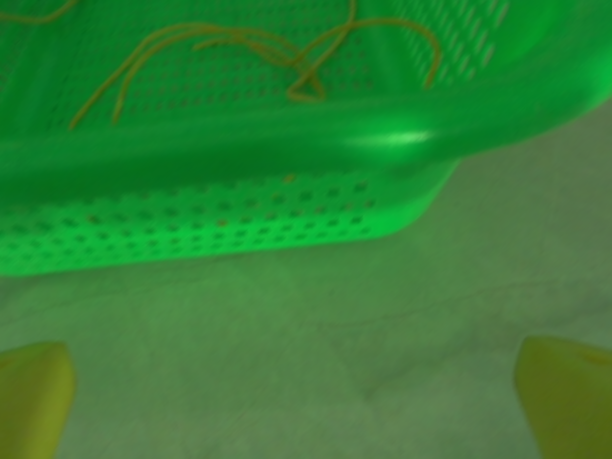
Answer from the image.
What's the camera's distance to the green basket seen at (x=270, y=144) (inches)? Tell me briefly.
Somewhere near 3.0 in.
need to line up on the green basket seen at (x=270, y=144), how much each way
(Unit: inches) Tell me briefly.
Go 0.2 in left and 1.8 in up.
